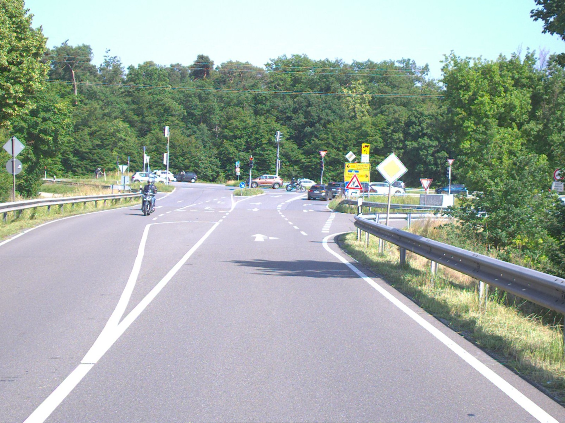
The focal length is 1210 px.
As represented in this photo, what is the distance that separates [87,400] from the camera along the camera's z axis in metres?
8.56

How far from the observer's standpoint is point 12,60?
3911 centimetres

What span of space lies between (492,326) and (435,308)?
1.96 m

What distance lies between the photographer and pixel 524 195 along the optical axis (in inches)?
1462

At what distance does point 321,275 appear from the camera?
67.4 feet

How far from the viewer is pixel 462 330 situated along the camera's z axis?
43.1 feet

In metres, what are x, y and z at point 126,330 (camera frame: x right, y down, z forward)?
(-1.63, 1.24, 12.63)

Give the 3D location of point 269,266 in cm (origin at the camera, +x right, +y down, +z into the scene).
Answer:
(-23, 103, 2278)

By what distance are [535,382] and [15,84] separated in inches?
1291

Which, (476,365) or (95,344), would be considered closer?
(476,365)

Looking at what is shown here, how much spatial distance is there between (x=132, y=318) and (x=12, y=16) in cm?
2772

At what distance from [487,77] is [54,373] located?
6009 cm

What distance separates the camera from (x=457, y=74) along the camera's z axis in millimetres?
69526

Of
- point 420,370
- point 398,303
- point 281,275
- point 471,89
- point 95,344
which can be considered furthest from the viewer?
point 471,89

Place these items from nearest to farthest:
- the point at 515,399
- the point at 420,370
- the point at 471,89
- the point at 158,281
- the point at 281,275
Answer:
1. the point at 515,399
2. the point at 420,370
3. the point at 158,281
4. the point at 281,275
5. the point at 471,89

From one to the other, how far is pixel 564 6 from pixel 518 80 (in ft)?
168

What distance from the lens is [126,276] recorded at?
64.6 feet

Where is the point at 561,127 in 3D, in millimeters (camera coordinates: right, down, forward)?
(15533, -4672, 67436)

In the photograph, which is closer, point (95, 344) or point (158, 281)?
point (95, 344)

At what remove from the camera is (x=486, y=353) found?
1134 centimetres

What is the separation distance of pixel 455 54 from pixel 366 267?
48.0 meters

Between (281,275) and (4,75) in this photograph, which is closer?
(281,275)

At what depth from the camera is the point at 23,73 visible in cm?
4031
